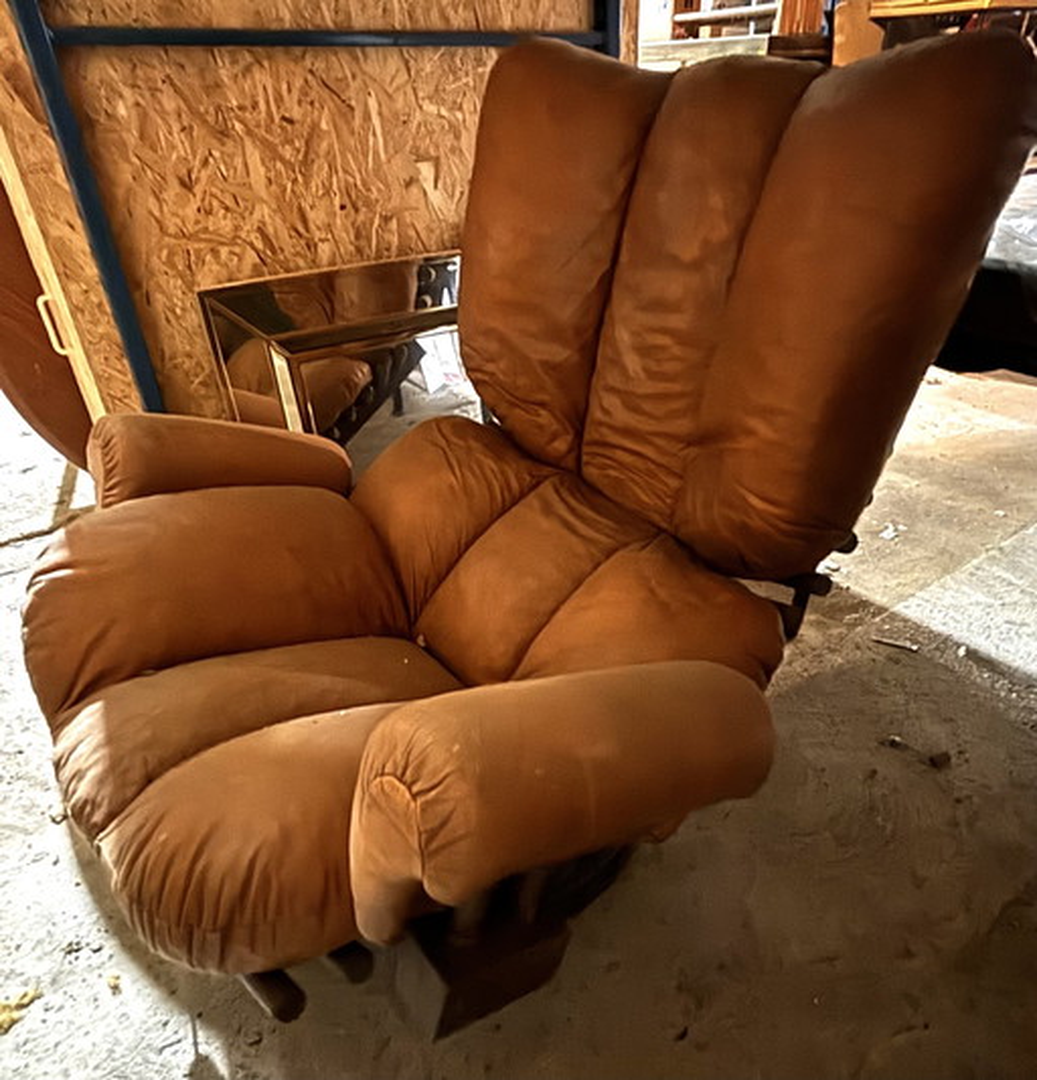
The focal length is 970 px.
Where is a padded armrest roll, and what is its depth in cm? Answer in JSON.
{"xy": [541, 779], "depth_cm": 81.7}
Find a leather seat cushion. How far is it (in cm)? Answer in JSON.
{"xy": [547, 568], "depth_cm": 124.4}
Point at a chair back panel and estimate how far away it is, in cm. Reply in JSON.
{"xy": [681, 272], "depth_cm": 113.1}
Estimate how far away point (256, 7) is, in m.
1.622
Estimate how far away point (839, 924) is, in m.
1.293
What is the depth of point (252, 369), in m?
1.835
